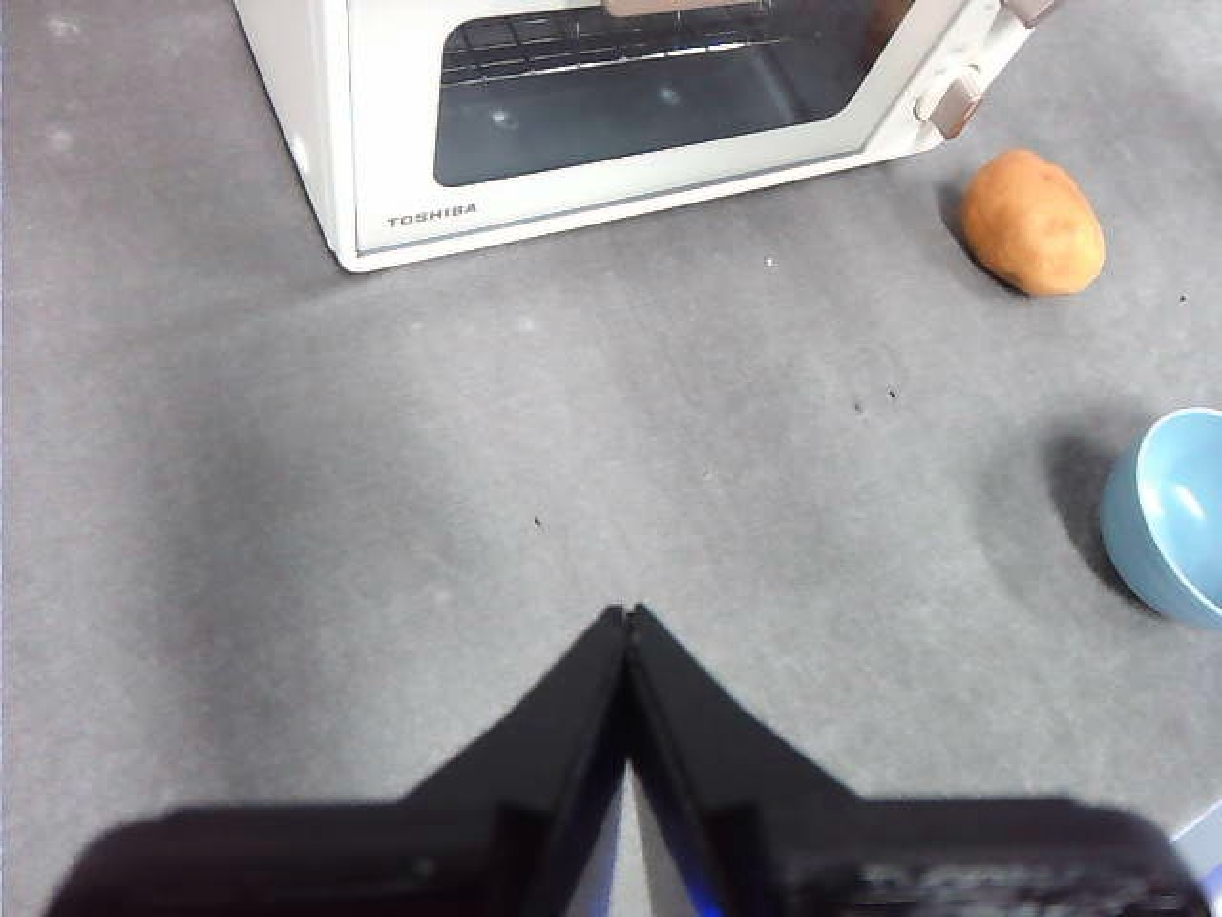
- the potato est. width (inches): 4
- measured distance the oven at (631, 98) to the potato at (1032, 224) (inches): 10
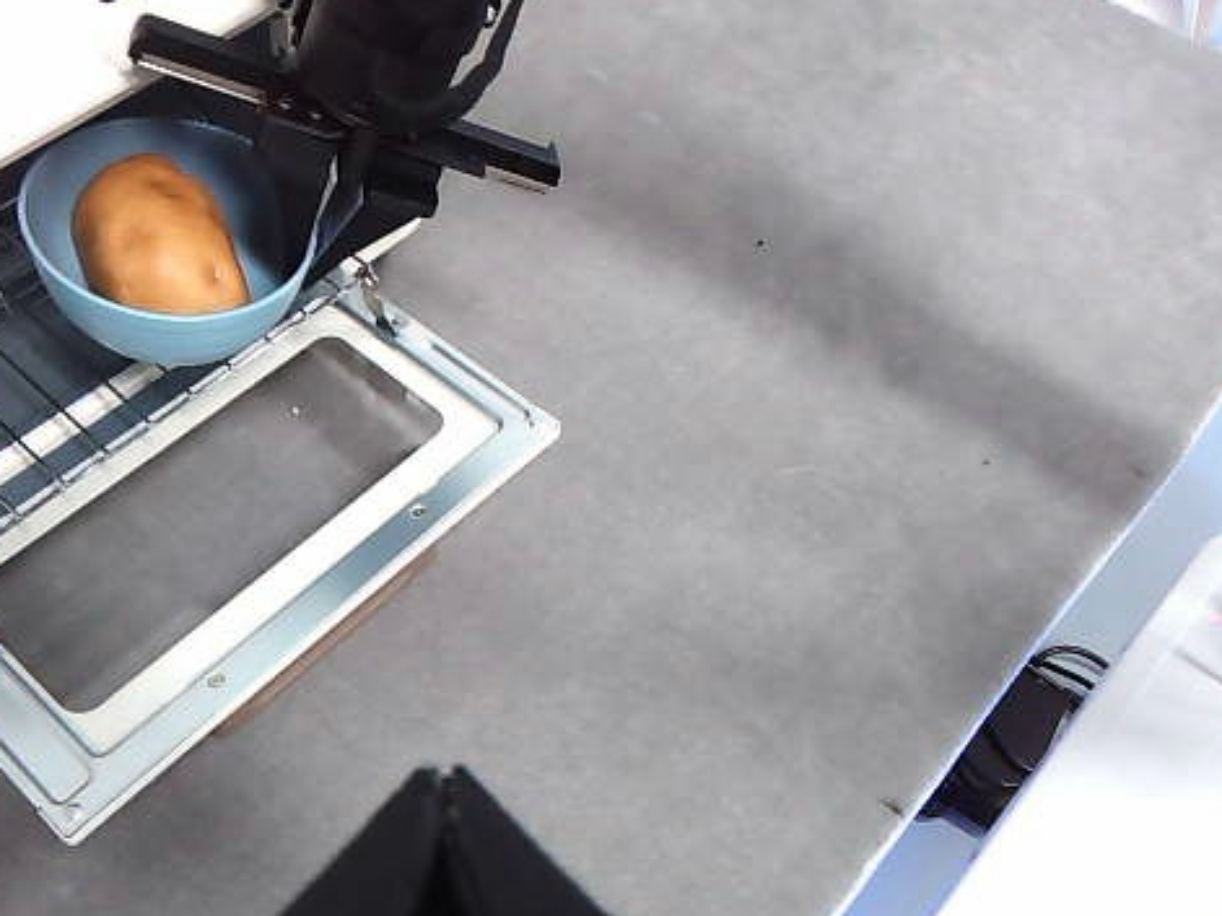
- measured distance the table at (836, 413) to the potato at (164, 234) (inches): 14
